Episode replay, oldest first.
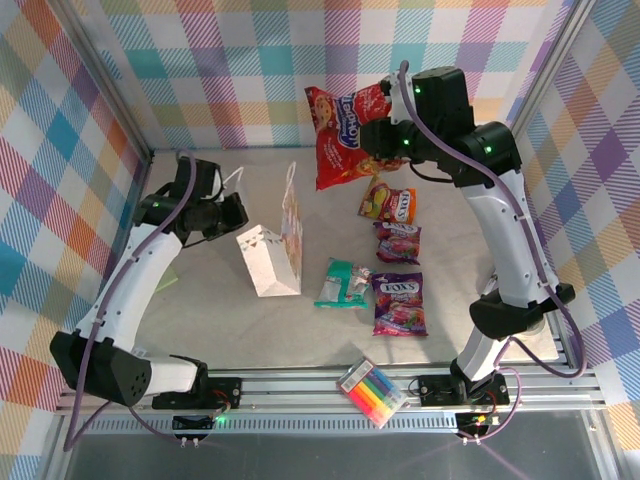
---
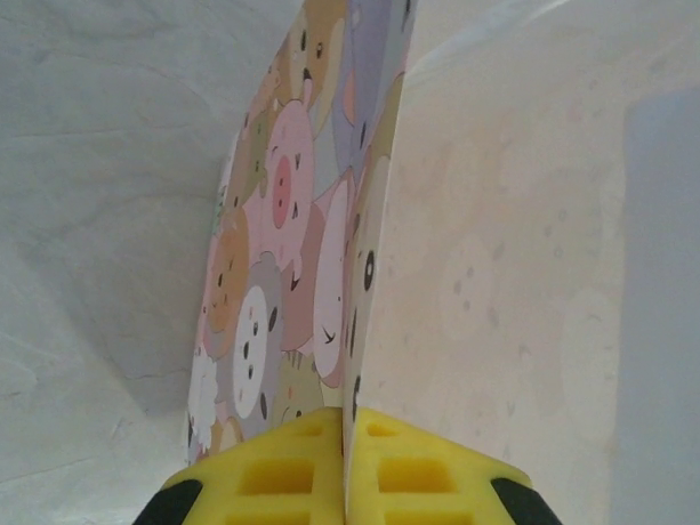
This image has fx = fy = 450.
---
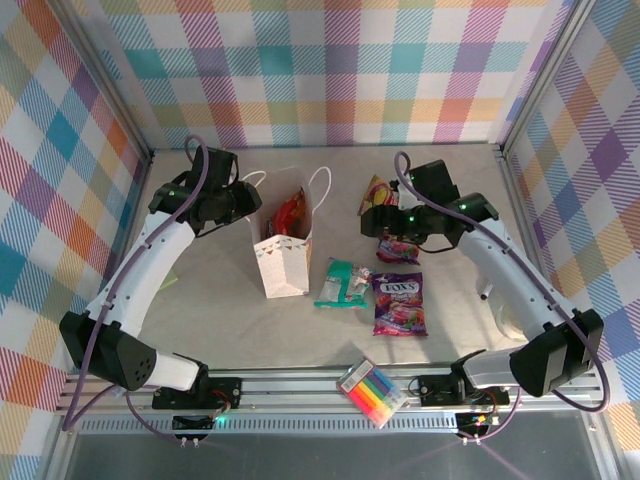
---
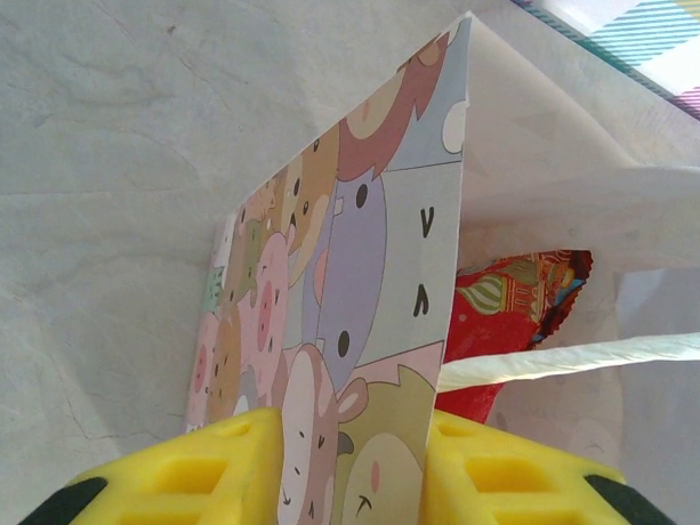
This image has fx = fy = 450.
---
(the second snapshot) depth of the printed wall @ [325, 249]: 0.11 meters
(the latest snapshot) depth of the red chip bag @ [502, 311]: 0.18 meters
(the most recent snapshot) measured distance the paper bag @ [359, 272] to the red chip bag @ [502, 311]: 0.10 meters
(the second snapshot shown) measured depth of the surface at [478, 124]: 0.36 meters
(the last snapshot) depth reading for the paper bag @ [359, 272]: 0.10 meters
